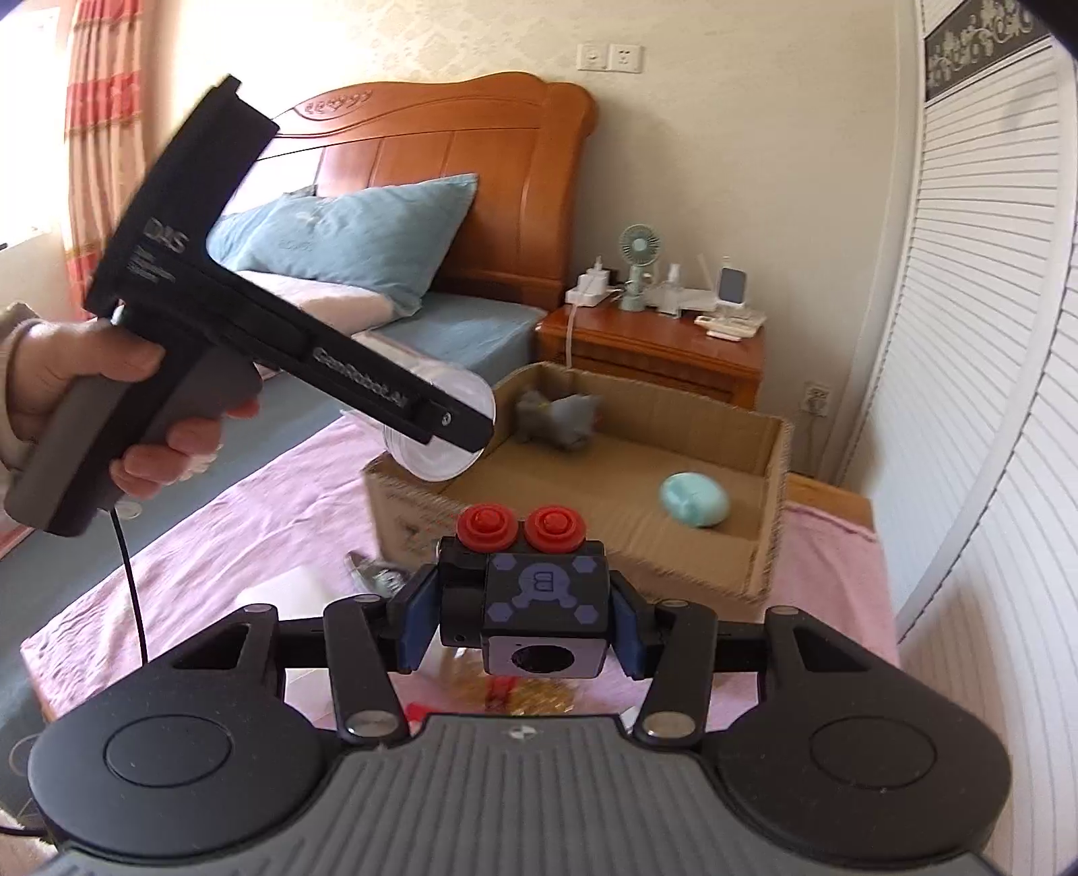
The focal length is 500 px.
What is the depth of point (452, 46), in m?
1.107
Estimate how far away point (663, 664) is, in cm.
7.3
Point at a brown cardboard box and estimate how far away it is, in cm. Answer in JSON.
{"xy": [657, 433], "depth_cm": 46.9}
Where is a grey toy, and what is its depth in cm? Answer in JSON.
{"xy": [563, 424], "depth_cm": 44.3}
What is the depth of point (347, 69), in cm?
124.6
